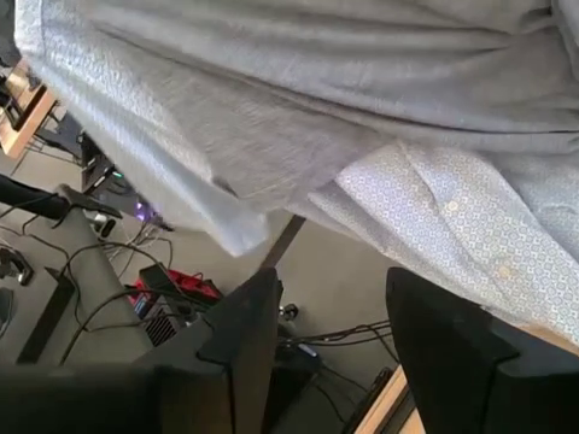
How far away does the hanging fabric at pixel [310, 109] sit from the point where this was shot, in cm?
31.3 cm
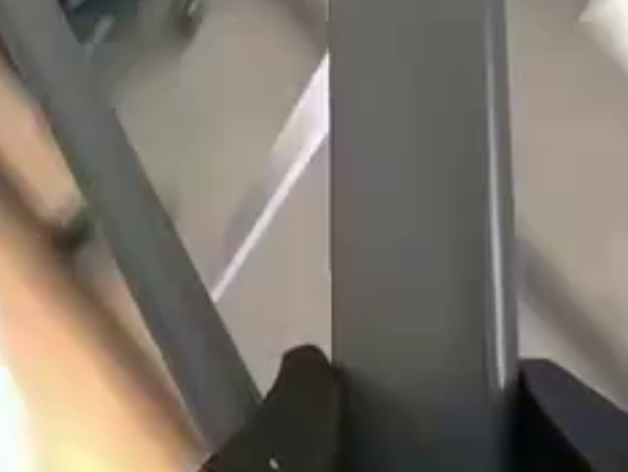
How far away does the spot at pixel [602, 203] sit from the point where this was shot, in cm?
185.9 cm
